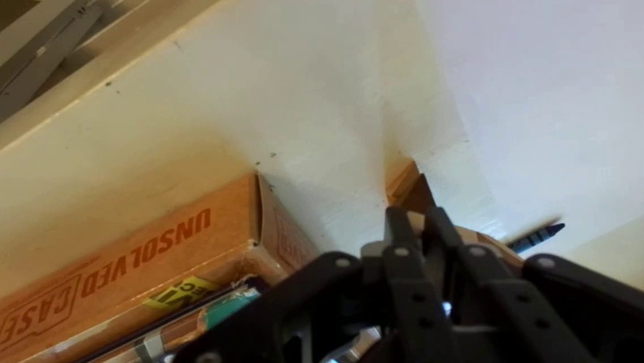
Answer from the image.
**Question:** From where this photo was taken, how far away is the dark blue crayon at pixel x=537, y=238? A rough figure will do.
**Answer:** Approx. 29 cm.

**Question:** Is the surface at x=70, y=52 or the surface at x=407, y=85 the nearer one?
**Answer:** The surface at x=407, y=85.

**Question:** Determine the distance from the dark blue crayon at pixel x=537, y=238 to the surface at x=608, y=65. A rough figure will do.
**Answer:** Approx. 13 cm.

**Question:** Please verify whether the lens is less than 10 cm from the surface at x=20, y=287.
**Answer:** No.

**Question:** Between the surface at x=305, y=43 and the surface at x=333, y=271, which is further from where the shot was taken?
**Answer:** The surface at x=305, y=43.

**Question:** How far does the camera sit from the surface at x=608, y=65? A rough figure will do.
**Answer:** Approx. 22 cm.

**Question:** Give me the range from the camera to the surface at x=355, y=206. A rough figure will do.
**Answer:** Approx. 25 cm.

